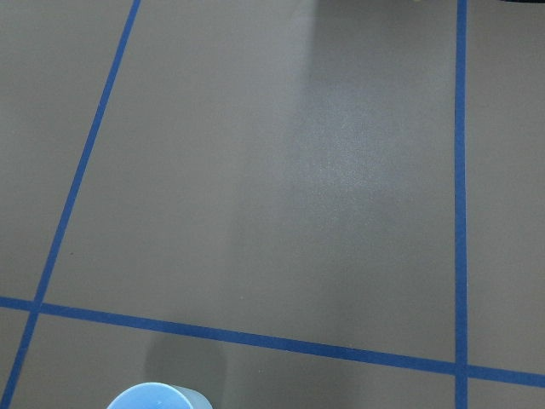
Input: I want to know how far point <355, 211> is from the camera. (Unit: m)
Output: ~0.384 meters
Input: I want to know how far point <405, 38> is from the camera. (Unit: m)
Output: ~0.443 meters
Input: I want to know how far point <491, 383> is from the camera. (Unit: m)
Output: ~0.325 meters
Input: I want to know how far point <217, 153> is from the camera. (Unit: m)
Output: ~0.420 meters
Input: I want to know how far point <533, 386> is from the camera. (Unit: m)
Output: ~0.321 meters
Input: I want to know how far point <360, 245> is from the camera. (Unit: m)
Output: ~0.373 meters
